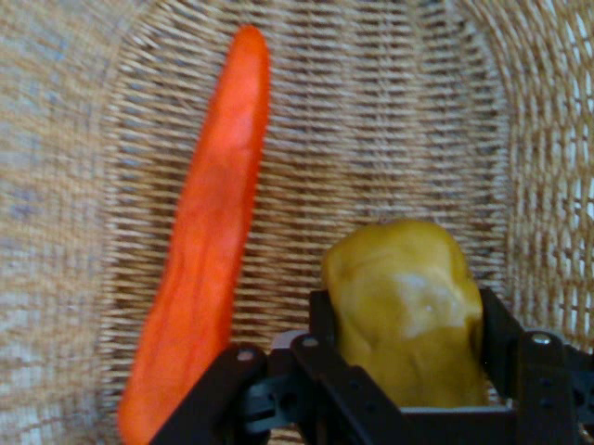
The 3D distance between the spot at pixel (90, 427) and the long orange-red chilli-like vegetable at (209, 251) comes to 10 cm.
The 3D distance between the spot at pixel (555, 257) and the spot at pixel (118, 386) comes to 19 cm.
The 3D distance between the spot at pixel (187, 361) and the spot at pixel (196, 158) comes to 8 cm.
